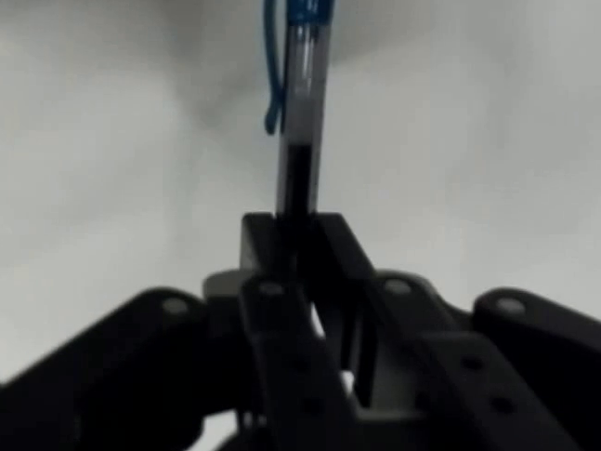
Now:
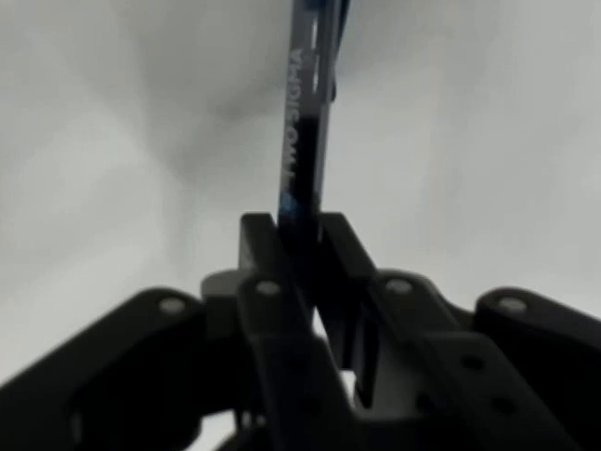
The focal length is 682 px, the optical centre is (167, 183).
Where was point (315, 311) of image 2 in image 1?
on the gripper
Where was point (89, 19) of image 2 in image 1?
out of view
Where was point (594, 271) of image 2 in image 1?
out of view
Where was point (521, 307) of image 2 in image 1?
on the gripper
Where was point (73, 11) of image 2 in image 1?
out of view
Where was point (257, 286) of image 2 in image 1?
on the gripper
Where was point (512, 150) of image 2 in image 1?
out of view
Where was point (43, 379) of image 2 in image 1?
on the gripper
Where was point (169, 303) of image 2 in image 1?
on the gripper
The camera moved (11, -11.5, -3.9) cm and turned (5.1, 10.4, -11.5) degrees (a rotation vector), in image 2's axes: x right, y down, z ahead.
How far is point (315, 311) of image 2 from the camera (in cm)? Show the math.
In image 1: it moves with the camera, so can't triangulate
Depth by eye ≈ 16.0 cm
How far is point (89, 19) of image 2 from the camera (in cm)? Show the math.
In image 1: out of view, so can't triangulate
Depth by eye ≈ 23.4 cm
